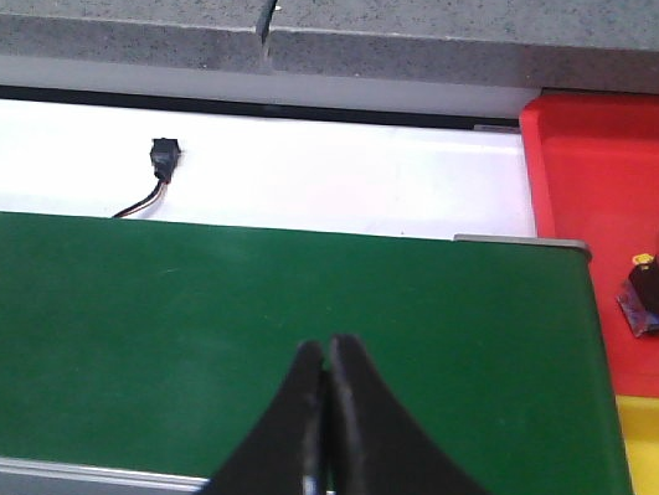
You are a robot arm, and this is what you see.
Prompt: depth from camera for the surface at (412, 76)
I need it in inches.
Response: 18.6 inches

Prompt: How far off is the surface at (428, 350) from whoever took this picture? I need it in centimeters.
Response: 32.4 centimeters

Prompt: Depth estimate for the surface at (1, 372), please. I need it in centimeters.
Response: 32.1 centimeters

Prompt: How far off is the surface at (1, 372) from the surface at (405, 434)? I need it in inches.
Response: 11.9 inches

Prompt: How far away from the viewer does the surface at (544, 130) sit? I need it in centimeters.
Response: 49.5 centimeters

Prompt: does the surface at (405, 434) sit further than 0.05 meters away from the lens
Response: yes

